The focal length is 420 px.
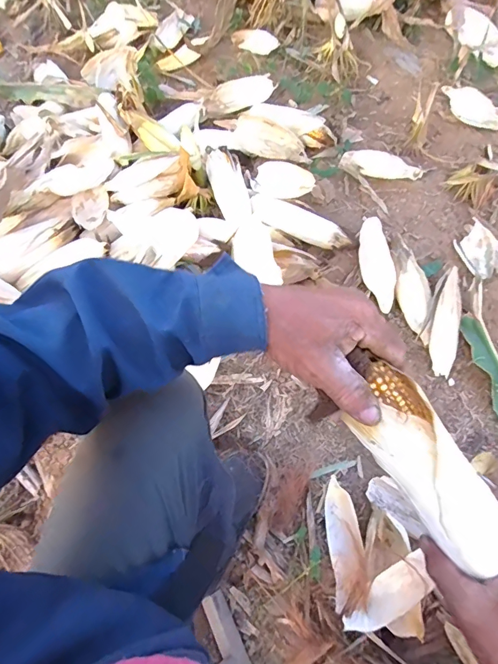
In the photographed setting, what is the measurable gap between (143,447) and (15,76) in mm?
1489

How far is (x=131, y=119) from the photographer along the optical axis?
1062mm

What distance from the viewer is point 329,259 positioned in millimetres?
942

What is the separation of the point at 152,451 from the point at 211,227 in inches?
25.95

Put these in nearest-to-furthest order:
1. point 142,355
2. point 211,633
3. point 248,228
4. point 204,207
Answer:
point 142,355, point 211,633, point 248,228, point 204,207

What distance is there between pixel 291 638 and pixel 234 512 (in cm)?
22.3

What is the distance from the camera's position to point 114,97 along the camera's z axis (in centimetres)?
108.5

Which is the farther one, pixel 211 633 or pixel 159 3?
pixel 159 3

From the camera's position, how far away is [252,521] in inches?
29.50

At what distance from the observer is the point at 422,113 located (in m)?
1.03

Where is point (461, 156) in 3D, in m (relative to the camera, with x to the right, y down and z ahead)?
(0.545, -0.450, 1.088)

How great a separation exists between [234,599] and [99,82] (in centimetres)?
137.6

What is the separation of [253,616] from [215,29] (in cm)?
140.6

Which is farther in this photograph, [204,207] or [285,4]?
[285,4]

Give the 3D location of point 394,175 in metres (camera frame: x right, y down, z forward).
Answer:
(0.338, -0.363, 0.984)

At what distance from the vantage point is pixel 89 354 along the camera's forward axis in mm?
288

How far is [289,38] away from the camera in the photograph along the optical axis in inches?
50.86

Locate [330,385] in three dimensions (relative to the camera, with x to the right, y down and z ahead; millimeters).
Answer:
(58, 38, 302)

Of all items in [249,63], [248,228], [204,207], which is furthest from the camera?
[249,63]

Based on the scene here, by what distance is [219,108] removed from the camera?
1.08 metres

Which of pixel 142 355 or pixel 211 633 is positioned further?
pixel 211 633

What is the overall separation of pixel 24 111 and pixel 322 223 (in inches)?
34.52

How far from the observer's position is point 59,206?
1018 millimetres
